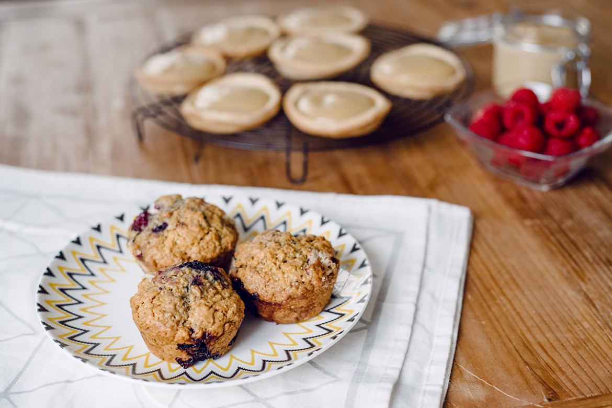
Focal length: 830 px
max dimension of the metal rack wire ... 11 in
the plate at 259,342 real-world length ... 8 in
straight-line distance the metal rack wire at 283,129 to the raspberry at 561,124 ... 9 in
nearer the camera, the raspberry at 561,124 or the plate at 259,342 ... the plate
